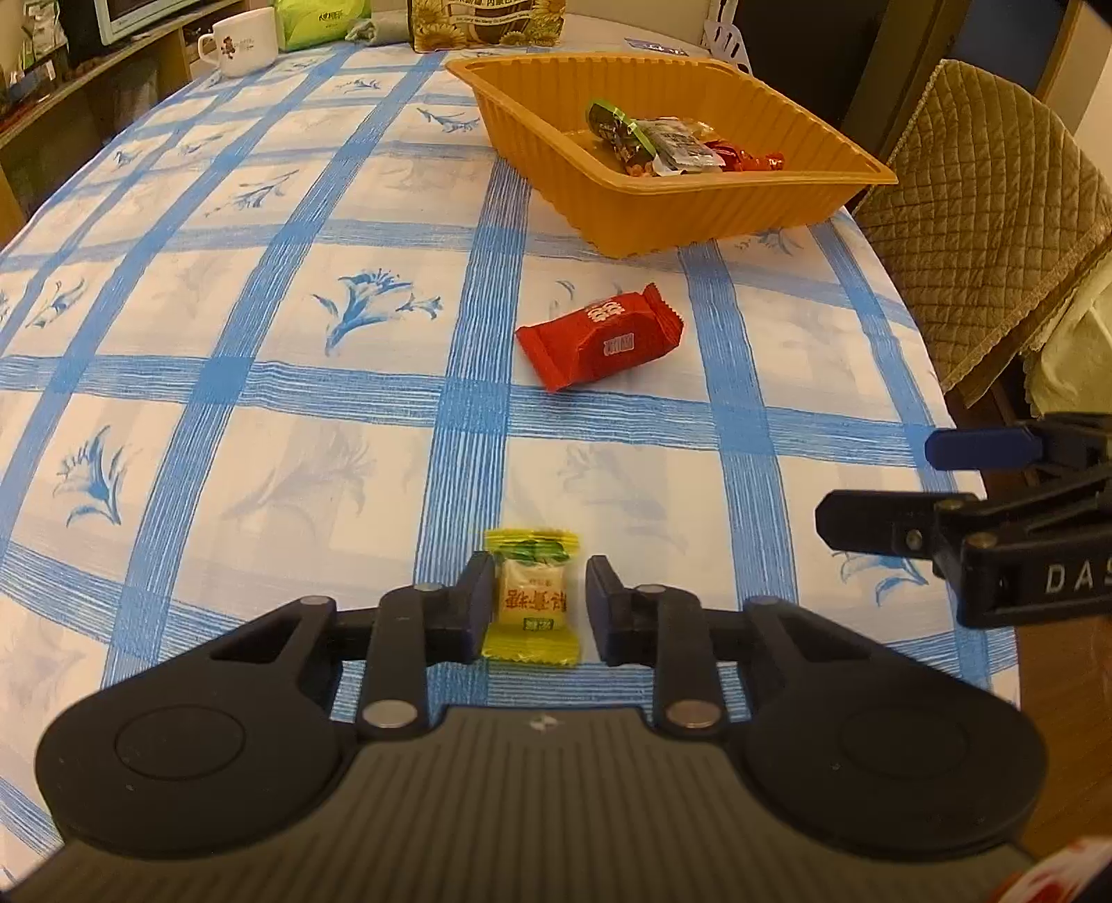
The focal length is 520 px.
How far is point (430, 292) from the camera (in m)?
0.25
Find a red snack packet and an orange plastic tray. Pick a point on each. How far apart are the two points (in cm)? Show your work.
Red snack packet: pixel (627, 330), depth ≈ 20.8 cm
Orange plastic tray: pixel (773, 199), depth ≈ 27.1 cm
Difference in the image plane ≈ 14.9 cm
Depth difference = 27.1 - 20.8 = 6.3 cm
Straight-line distance = √(difference in the image plane² + depth difference²) = √(14.9² + 6.3²) = 16.2 cm
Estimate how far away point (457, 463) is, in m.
0.20
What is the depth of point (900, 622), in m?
0.17
